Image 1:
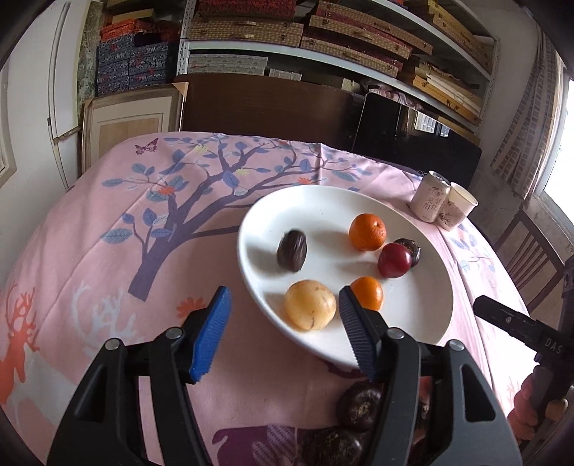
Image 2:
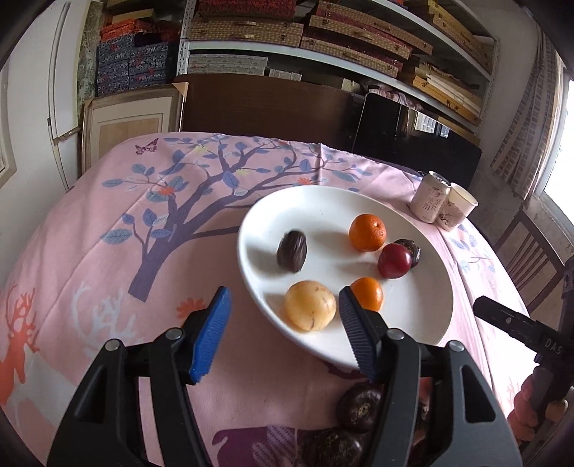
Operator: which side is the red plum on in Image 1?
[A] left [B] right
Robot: B
